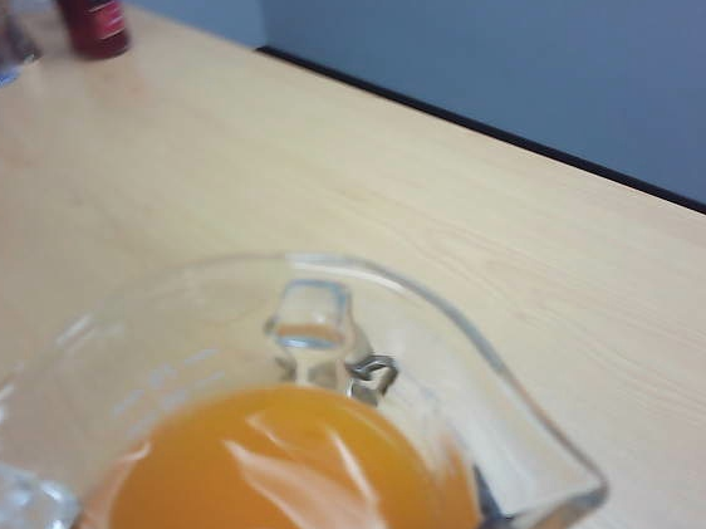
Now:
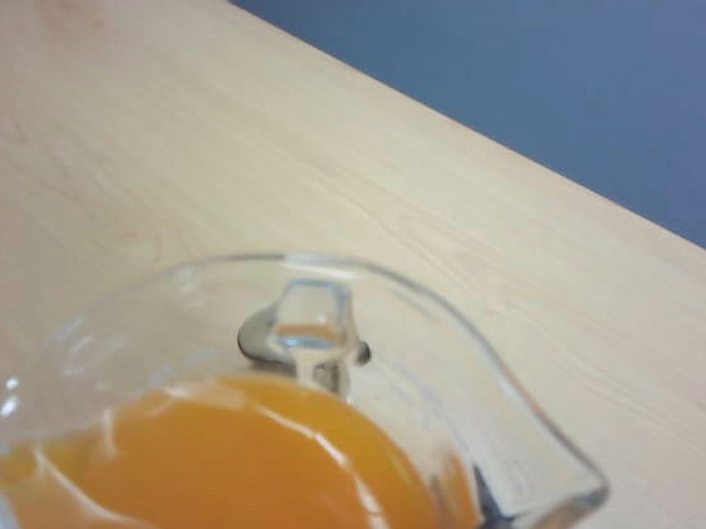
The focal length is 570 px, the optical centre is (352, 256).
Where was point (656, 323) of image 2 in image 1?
[697, 310]
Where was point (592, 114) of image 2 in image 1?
[637, 101]
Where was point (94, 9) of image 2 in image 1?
[133, 76]
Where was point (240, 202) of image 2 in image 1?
[273, 237]
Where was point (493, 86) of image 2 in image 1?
[530, 87]
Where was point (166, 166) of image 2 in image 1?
[204, 212]
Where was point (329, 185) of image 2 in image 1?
[356, 210]
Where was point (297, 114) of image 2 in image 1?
[322, 147]
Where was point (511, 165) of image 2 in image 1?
[537, 167]
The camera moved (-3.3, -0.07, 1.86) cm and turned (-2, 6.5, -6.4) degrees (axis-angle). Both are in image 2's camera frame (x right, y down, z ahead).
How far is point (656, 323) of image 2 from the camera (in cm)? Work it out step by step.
Same point in image 1: (697, 310)
Lens distortion: small
Corrected for the turn = (697, 310) rotated by (2, -6.5, 6.4) degrees = (607, 320)
Parallax in x = 607 − 656 = -49 px
Pixels from centre = 607 − 352 = 255 px
Depth = (focal length × move right − pixels from centre × move ahead) / parallax = (570 × (-3.3) − 255 × 1.86) / (-49) = (-1881 − 474.3) / (-49) = -2355.3 / (-49) = 48.1 cm
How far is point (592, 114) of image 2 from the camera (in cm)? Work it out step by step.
Same point in image 1: (637, 101)
Lens distortion: small
Corrected for the turn = (637, 101) rotated by (2, -6.5, 6.4) degrees = (578, 116)
Parallax in x = 578 − 592 = -14 px
Pixels from centre = 578 − 352 = 226 px
Depth = (focal length × move right − pixels from centre × move ahead) / parallax = (570 × (-3.3) − 226 × 1.86) / (-14) = (-1881 − 420.36) / (-14) = -2301.36 / (-14) = 164.4 cm
